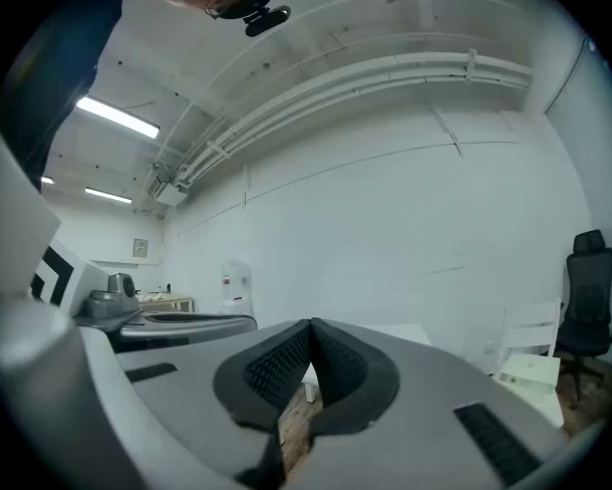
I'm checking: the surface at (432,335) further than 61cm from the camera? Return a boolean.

True

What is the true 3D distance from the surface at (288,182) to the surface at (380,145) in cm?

103.8cm.

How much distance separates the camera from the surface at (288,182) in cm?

164.0cm.

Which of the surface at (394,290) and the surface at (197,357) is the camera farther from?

The surface at (394,290).

